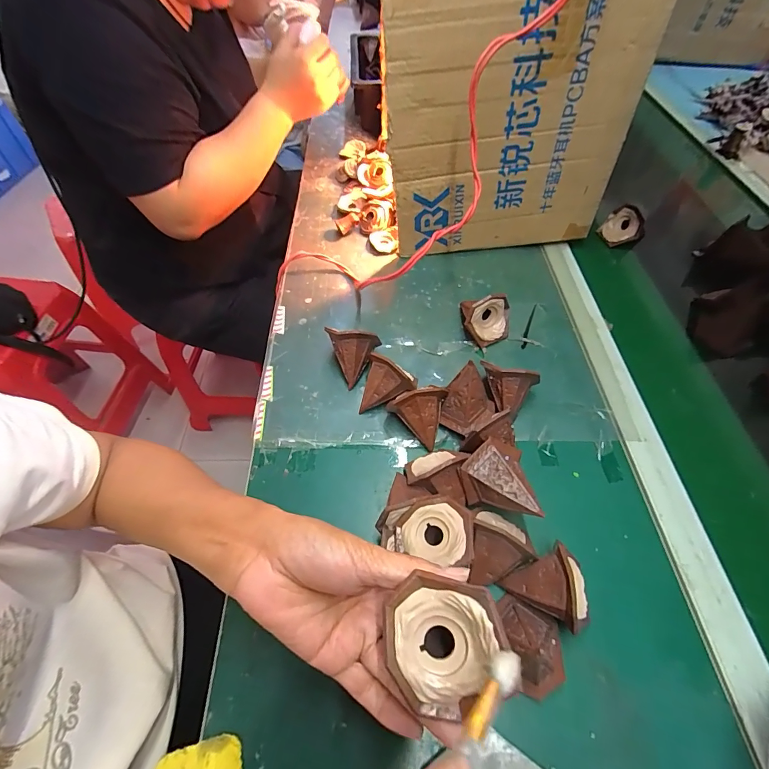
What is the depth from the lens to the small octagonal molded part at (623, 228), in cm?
62.3
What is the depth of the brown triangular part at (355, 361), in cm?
44.8
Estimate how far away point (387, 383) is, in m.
0.416
